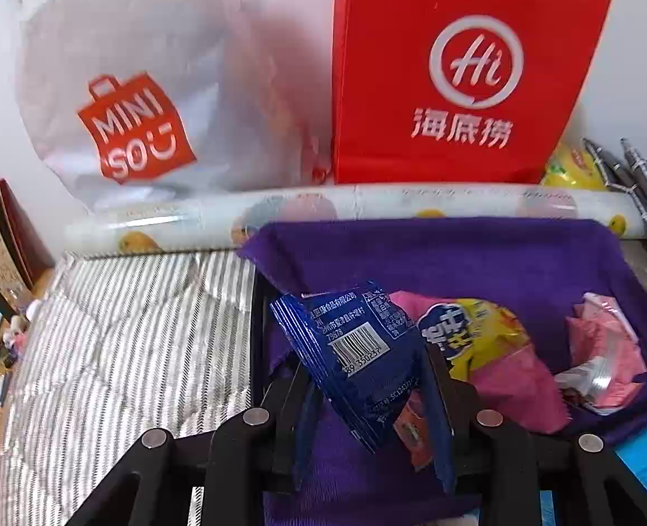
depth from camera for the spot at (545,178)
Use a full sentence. From the lens, the spot at (545,178) is about 32.0 cm away.
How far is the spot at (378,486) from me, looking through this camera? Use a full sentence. The range from the camera to the spot at (378,486) is 15.9 cm.
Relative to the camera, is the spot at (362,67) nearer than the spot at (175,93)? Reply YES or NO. NO.
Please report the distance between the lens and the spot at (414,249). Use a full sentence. The distance from the camera to the spot at (414,249) is 27.0 cm.
